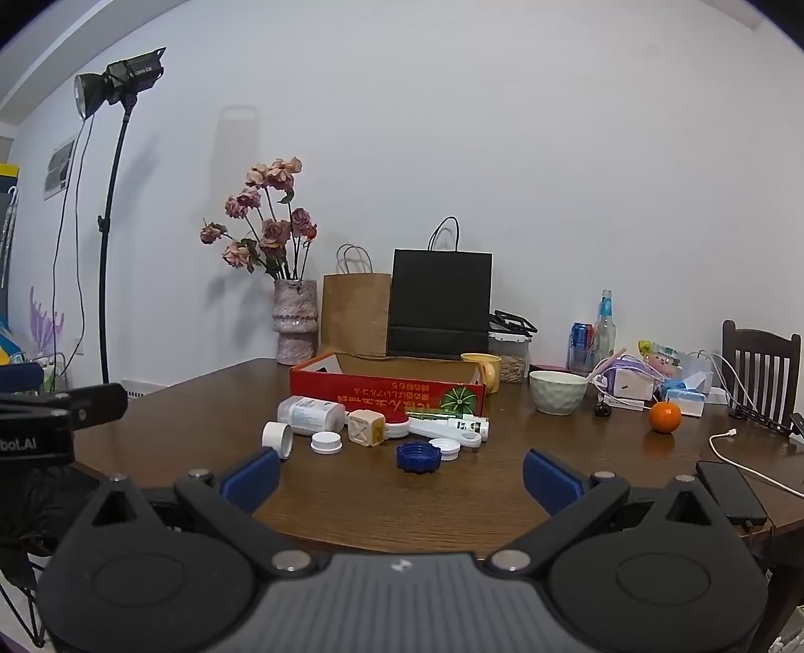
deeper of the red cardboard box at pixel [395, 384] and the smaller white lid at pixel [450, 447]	The red cardboard box
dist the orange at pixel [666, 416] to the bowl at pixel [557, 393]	218 mm
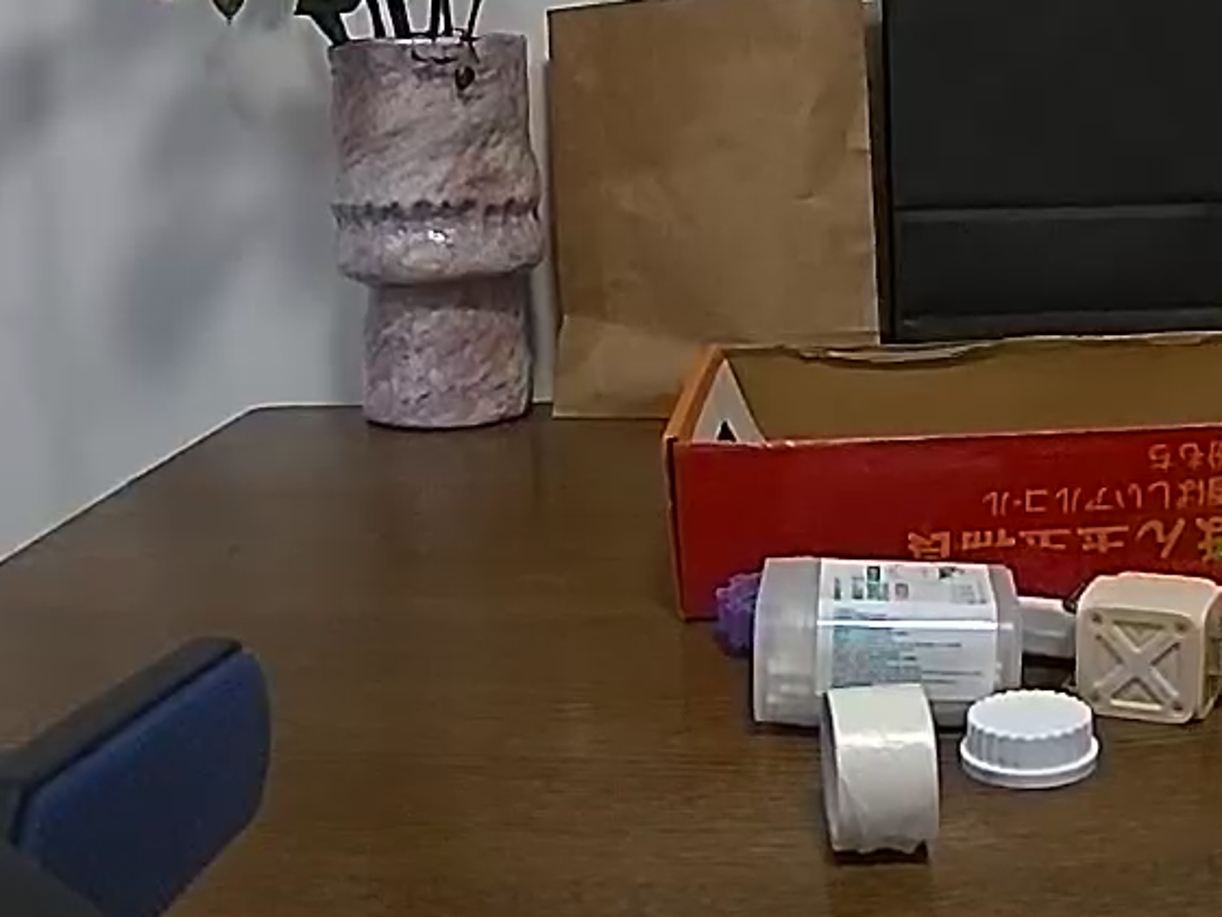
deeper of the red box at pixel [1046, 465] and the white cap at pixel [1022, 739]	The red box
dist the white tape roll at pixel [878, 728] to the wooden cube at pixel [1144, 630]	125 mm
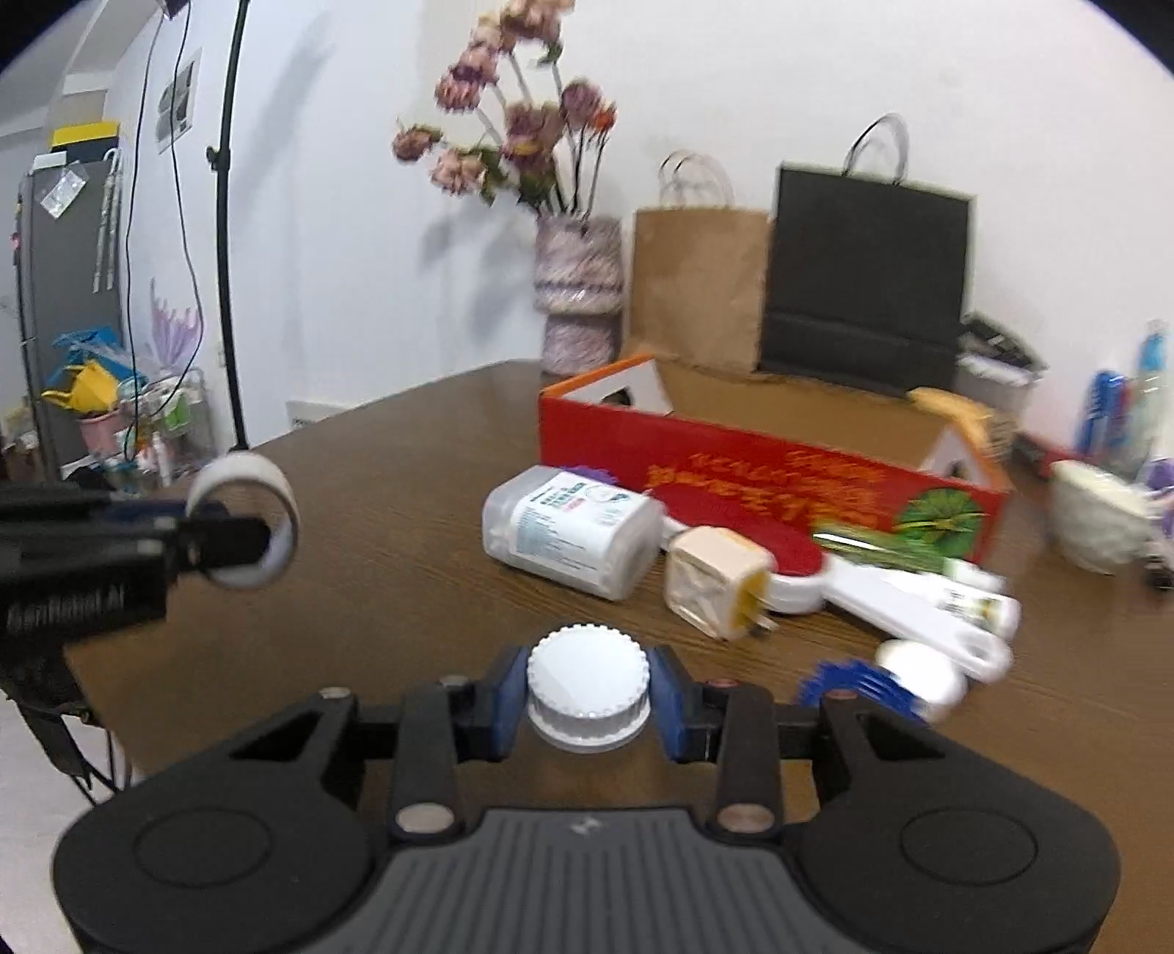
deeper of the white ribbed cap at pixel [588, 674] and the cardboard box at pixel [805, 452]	The cardboard box
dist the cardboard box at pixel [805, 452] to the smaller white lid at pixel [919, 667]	155 mm
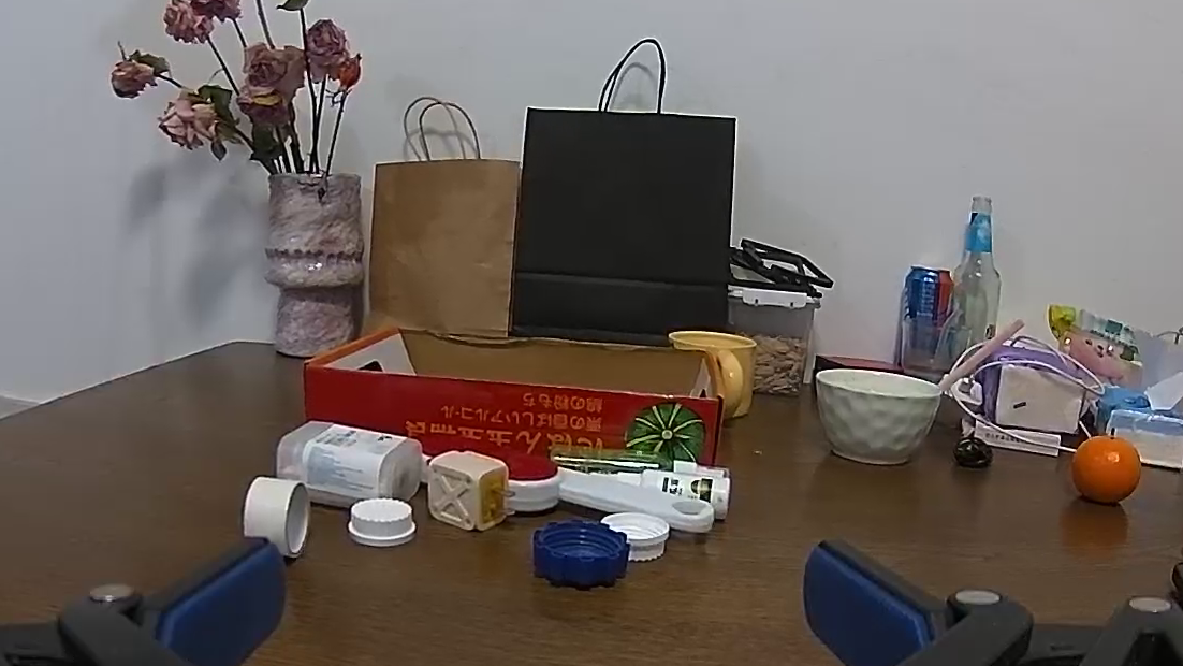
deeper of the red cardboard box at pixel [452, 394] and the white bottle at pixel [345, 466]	The red cardboard box
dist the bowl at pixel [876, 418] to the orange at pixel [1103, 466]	212 mm
